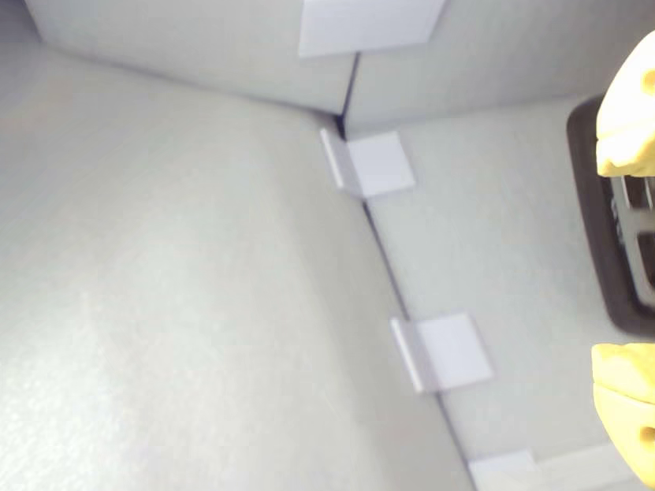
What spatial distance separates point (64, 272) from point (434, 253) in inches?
16.20

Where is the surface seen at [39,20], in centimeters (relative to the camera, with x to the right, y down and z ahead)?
(-23.9, -18.7, 47.7)

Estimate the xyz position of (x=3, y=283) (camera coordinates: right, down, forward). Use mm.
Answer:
(-206, 24, 360)

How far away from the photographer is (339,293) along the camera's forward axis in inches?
21.40

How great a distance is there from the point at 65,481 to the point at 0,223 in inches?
6.95

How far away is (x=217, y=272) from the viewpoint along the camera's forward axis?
1.521ft

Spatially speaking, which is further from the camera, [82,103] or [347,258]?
[347,258]

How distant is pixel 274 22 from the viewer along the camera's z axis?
537mm

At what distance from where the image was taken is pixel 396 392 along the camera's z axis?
21.00 inches

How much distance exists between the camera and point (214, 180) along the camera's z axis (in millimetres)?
520

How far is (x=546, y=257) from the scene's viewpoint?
0.671 m

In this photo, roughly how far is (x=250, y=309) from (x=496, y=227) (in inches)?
13.56

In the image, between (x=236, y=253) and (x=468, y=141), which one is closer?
(x=236, y=253)

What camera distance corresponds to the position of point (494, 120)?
742mm

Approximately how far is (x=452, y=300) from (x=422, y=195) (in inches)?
5.16

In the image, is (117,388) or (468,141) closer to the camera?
(117,388)

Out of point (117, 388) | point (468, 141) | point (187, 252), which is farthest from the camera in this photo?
point (468, 141)

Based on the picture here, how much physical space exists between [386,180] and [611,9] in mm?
280

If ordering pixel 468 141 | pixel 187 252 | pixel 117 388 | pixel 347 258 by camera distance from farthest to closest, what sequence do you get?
pixel 468 141 > pixel 347 258 > pixel 187 252 > pixel 117 388

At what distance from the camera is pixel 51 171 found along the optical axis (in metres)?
0.425

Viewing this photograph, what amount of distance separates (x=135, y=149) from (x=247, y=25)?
155 millimetres

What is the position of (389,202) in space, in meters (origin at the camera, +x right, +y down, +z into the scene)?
(0.073, -0.050, 0.692)

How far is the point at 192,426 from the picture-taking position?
37.7 cm
